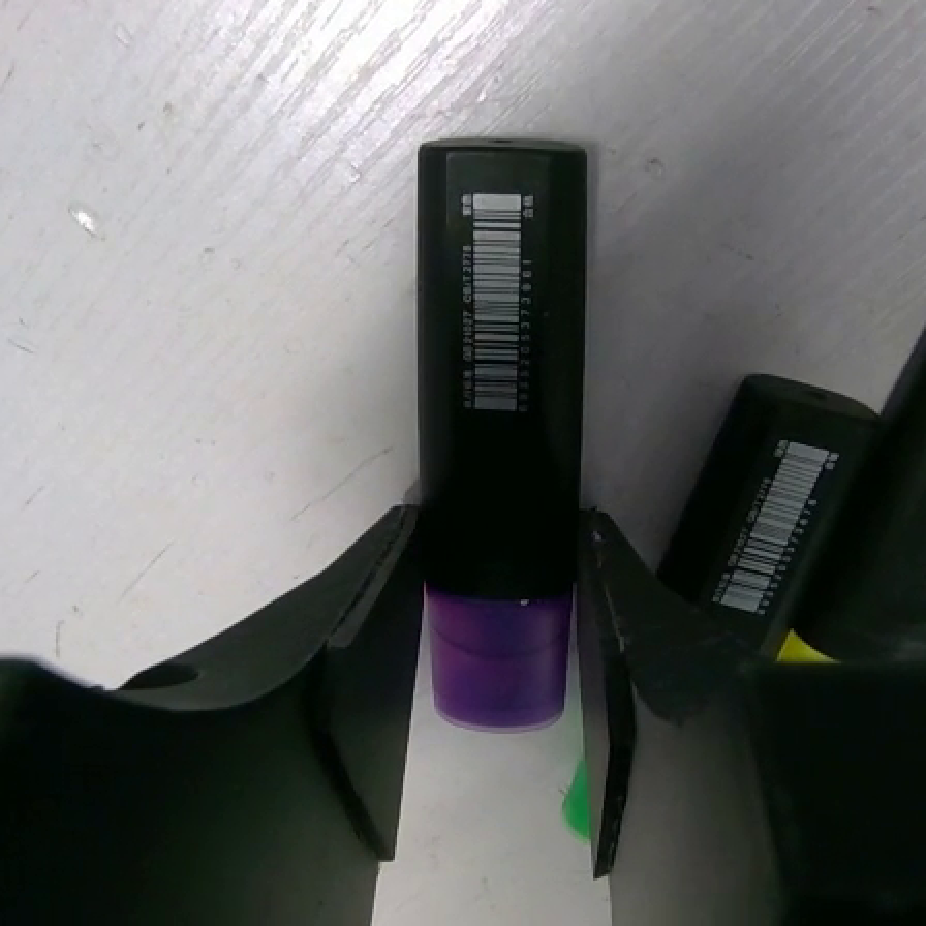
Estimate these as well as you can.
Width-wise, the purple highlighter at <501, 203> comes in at 2.5 centimetres.
